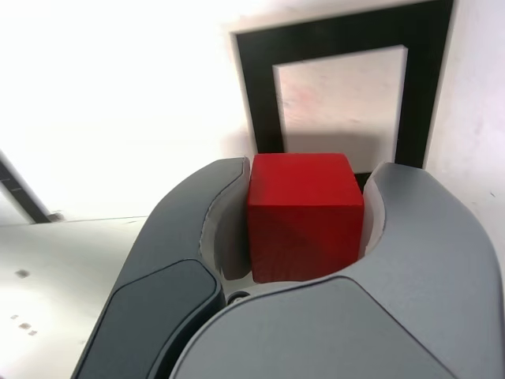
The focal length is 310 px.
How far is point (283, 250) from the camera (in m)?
0.111
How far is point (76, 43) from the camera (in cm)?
15.2
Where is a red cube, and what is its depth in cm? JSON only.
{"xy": [304, 197], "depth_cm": 10.6}
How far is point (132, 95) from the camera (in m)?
0.167
